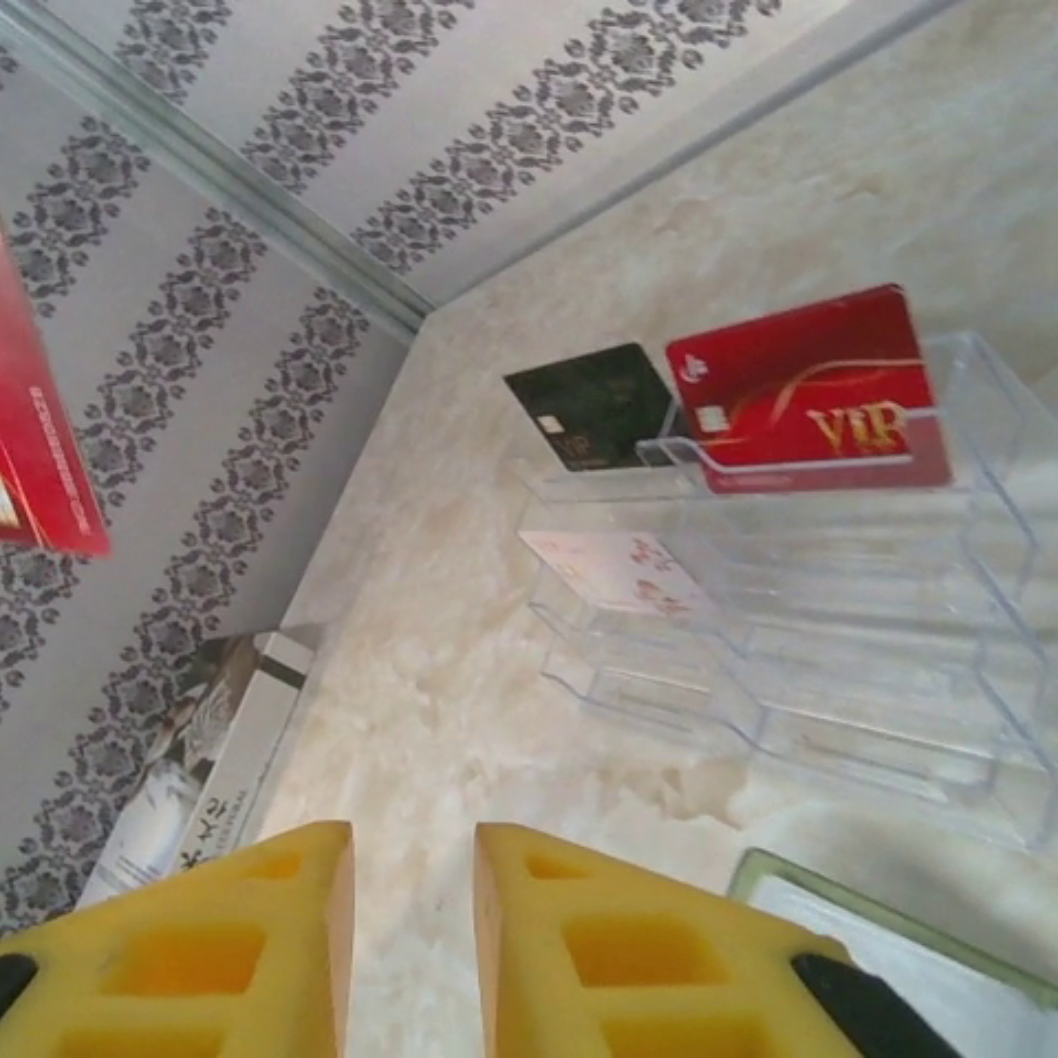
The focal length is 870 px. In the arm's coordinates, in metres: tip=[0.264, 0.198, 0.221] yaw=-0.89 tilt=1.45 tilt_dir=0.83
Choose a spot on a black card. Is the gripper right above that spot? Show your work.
Black card: pixel (591, 406)
Where the gripper would land: right of the picture
Gap right in the picture: about -0.018 m
Gap up in the picture: about 0.251 m
Picture right, in the arm's axes = (cos(yaw), sin(yaw)) = (cos(-0.89), sin(-0.89)) = (0.629, -0.777)
Picture up, in the arm's axes = (-sin(yaw), cos(yaw)) = (0.777, 0.629)
Move = gap right * picture right + gap up * picture up = -0.018 * (0.629, -0.777) + 0.251 * (0.777, 0.629) = (0.184, 0.172) m
New position = tip + move = (0.264, 0.198) + (0.184, 0.172) = (0.448, 0.370) m
Distance to move = sqrt(0.184^2 + 0.172^2) = 0.252 m
Lined up (within 0.02 m)? 0.252 >= 0.02, so no
